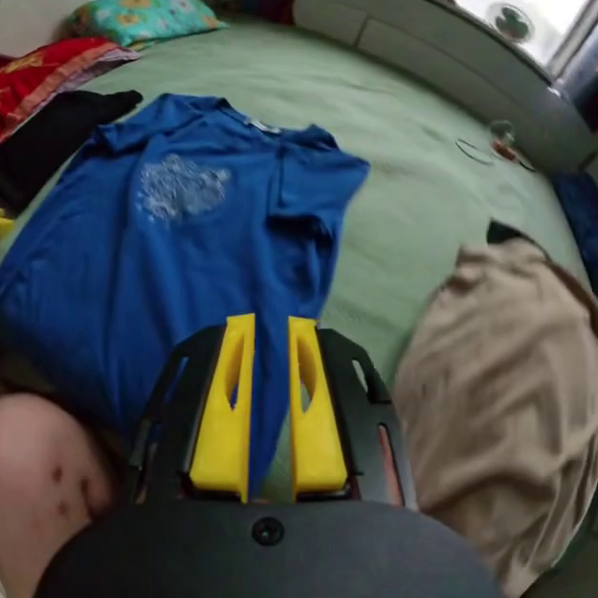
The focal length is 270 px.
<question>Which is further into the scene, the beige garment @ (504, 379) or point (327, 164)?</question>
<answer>Point (327, 164)</answer>
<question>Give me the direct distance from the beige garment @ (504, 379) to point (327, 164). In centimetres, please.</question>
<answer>42.9 cm</answer>
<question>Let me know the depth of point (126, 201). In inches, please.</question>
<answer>13.2 in</answer>
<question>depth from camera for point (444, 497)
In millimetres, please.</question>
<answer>153 mm</answer>
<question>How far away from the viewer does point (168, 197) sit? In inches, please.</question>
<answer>14.1 in</answer>
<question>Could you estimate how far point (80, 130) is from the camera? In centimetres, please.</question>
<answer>37.1 cm</answer>
